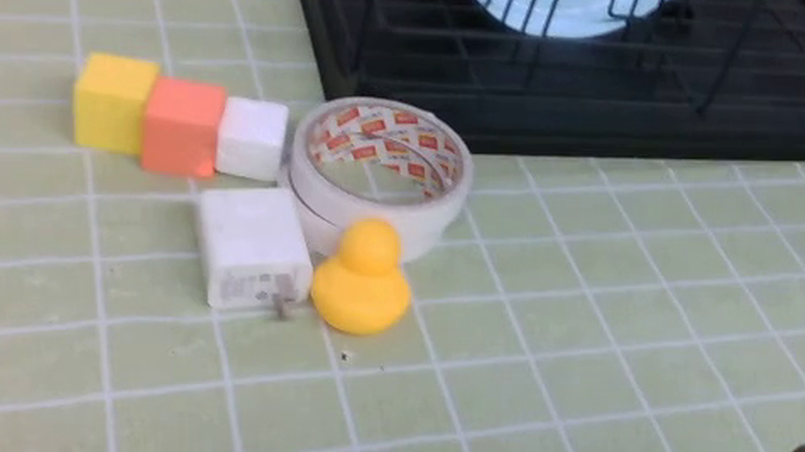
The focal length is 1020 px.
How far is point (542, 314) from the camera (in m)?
0.523
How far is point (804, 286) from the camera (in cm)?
59.6
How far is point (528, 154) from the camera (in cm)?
61.7
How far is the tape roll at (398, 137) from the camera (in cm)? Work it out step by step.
True size ≈ 9.6 cm
Opposite edges: (282, 170), (470, 187)
Size in the image = √((470 - 282)² + (187 - 170)²) = 189 px
Distance = focal length × true size / size in the image = 1020 × 9.6 / 189 = 51.8 cm
